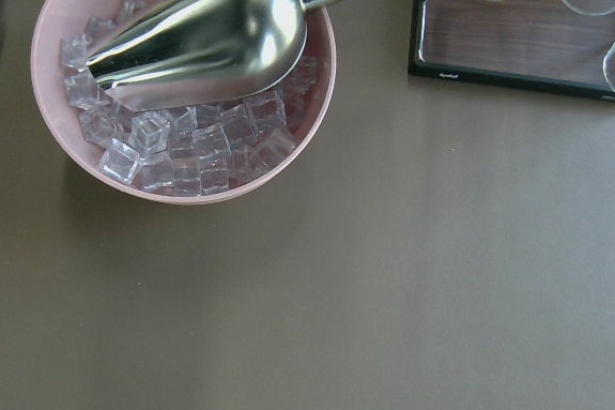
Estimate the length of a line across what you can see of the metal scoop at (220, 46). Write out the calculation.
Physical size ≈ 15.0 cm
Endpoints: (88, 64), (306, 35)
Apparent size = √((306 - 88)² + (64 - 35)²) = 220 px
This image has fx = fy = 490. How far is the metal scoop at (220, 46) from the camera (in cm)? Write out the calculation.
Depth = focal length · physical size / apparent size = 490 · 15.0 / 220 = 33.4 cm
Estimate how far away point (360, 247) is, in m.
0.410
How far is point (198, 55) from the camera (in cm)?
32.5
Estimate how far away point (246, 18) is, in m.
0.312
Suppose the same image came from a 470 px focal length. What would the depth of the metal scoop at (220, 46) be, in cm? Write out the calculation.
Depth = focal length · physical size / apparent size = 470 · 15.0 / 220 = 32.0 cm
